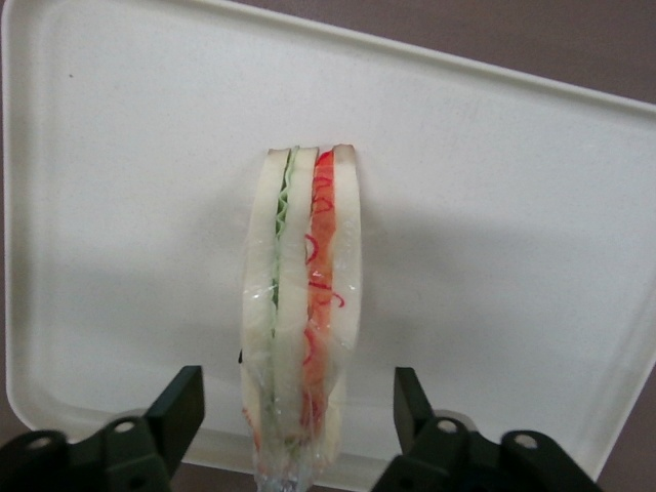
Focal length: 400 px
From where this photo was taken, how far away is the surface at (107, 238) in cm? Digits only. 22.6
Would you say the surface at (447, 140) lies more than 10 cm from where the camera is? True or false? True.
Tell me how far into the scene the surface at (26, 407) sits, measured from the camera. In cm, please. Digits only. 24.8
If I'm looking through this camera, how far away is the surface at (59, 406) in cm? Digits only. 25.5
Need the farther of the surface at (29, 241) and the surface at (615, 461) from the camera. surface at (615, 461)
